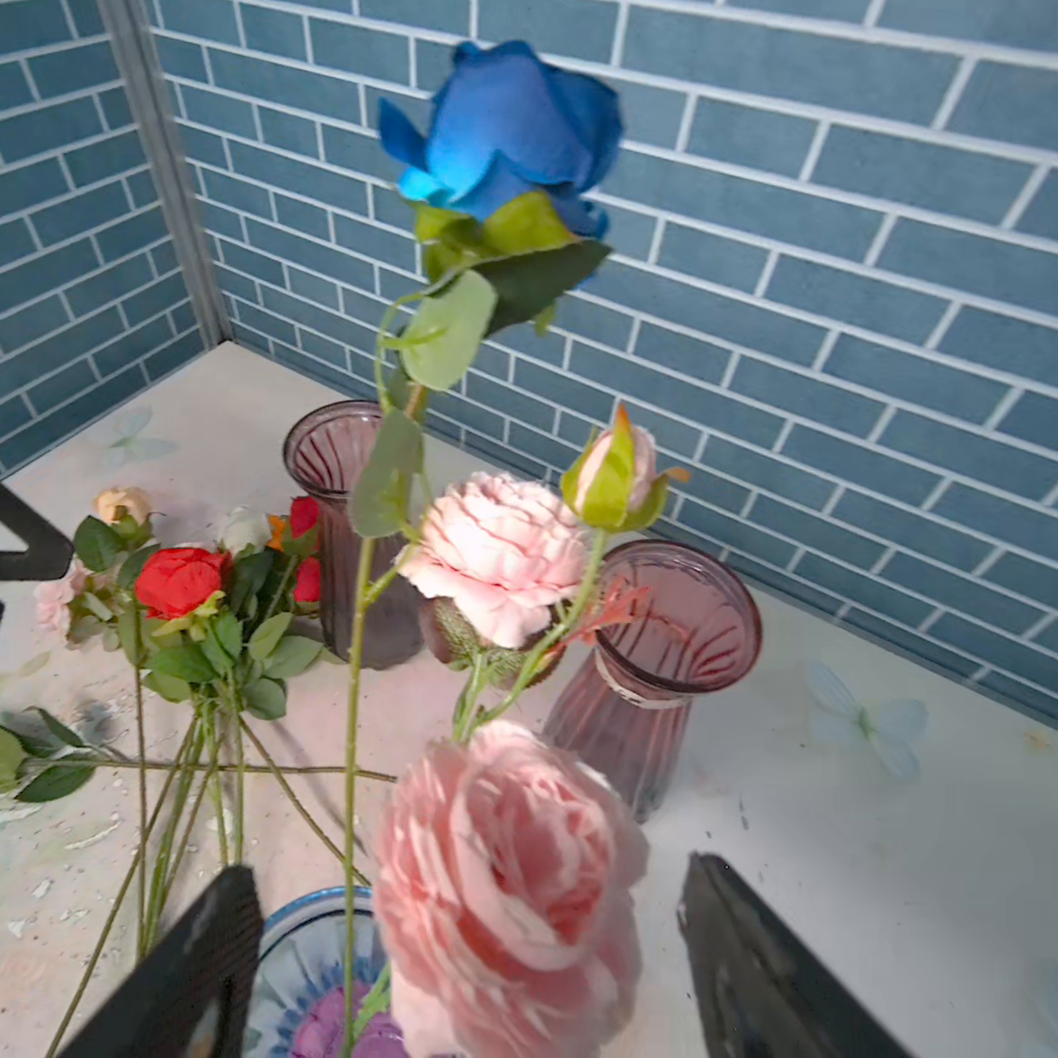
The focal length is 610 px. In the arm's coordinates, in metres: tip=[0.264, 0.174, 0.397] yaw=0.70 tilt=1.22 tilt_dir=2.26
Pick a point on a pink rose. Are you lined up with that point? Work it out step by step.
Pink rose: at (511, 846)
Going straight down, the gripper lands at: (447, 967)
Offset right in the image ≈ 0.014 m
Offset up in the image ≈ 0.022 m
Image right, in the arm's axes = (cos(yaw), sin(yaw)) = (cos(0.70), sin(0.70)) = (0.765, 0.644)
Image up, in the arm's axes = (-sin(yaw), cos(yaw)) = (-0.644, 0.765)
Move = offset right × image right + offset up × image up = 0.014 × (0.765, 0.644) + 0.022 × (-0.644, 0.765) = (-0.003, 0.026) m
Goal = tip + move = (0.264, 0.174) + (-0.003, 0.026) = (0.261, 0.200) m
Length of the move = √((-0.003)² + 0.026²) = 0.026 m
Lined up (within 0.02 m)? 0.026 ≥ 0.02, so no
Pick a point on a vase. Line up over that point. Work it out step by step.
Vase: at (331, 441)
Going straight down, the gripper lands at: (447, 967)
Offset right in the image ≈ -0.088 m
Offset up in the image ≈ 0.345 m
Image right, in the arm's axes = (cos(yaw), sin(yaw)) = (cos(0.70), sin(0.70)) = (0.765, 0.644)
Image up, in the arm's axes = (-sin(yaw), cos(yaw)) = (-0.644, 0.765)
Move = offset right × image right + offset up × image up = -0.088 × (0.765, 0.644) + 0.345 × (-0.644, 0.765) = (-0.289, 0.207) m
Goal = tip + move = (0.264, 0.174) + (-0.289, 0.207) = (-0.025, 0.381) m
Length of the move = √((-0.289)² + 0.207²) = 0.355 m
Lined up already (within 0.02 m)? 0.355 ≥ 0.02, so no
